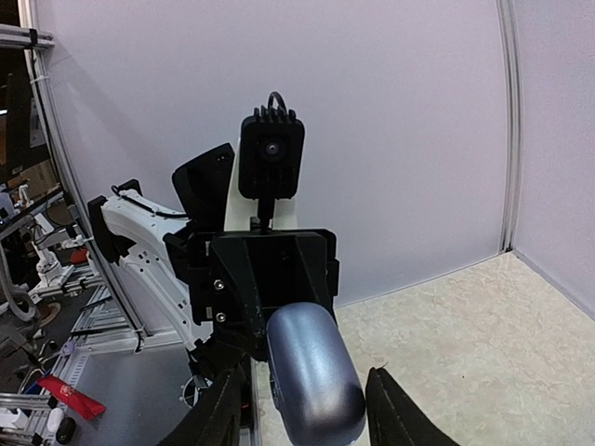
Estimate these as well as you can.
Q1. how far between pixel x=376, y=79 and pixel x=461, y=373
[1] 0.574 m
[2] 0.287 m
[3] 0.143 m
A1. 1

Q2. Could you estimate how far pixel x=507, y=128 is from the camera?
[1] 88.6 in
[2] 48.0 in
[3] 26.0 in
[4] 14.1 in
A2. 3

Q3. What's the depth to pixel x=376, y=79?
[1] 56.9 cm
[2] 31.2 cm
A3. 1

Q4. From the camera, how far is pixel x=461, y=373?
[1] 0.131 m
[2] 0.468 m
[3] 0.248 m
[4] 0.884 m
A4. 2

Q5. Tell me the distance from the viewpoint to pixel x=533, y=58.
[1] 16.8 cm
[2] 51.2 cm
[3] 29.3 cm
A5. 2

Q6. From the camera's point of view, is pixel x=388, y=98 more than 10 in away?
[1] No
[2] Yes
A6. 2

